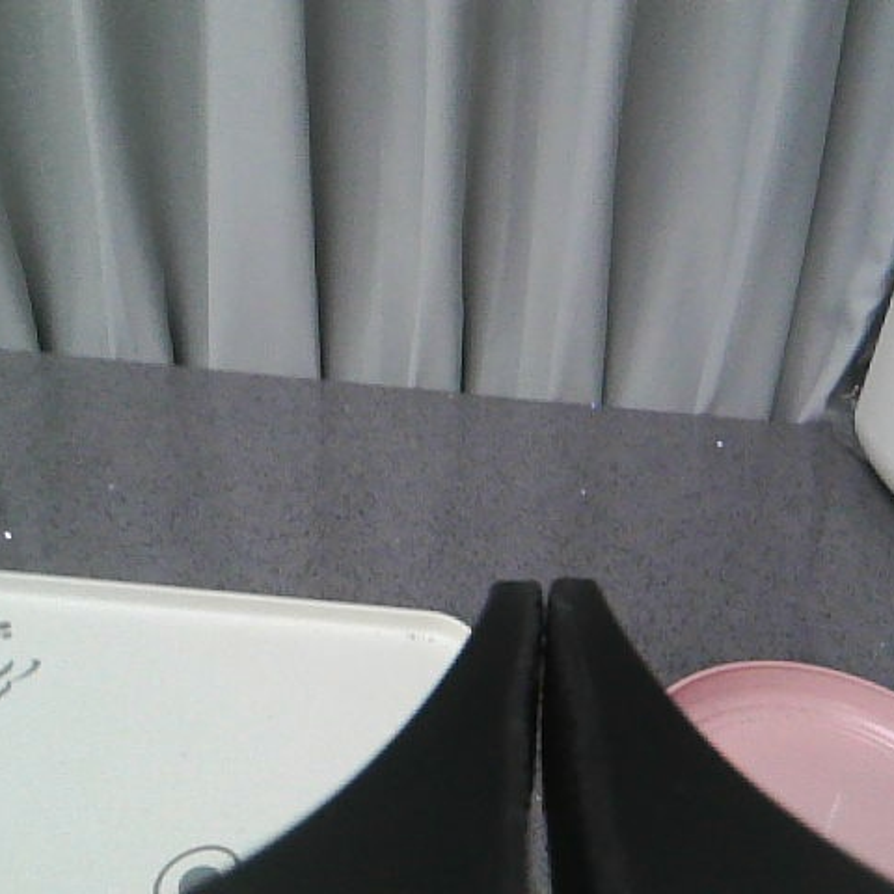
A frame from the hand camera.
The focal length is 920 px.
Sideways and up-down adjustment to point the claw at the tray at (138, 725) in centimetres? 19.7 centimeters to the left, 23.7 centimeters down
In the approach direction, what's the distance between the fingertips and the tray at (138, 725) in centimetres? around 27.6 centimeters
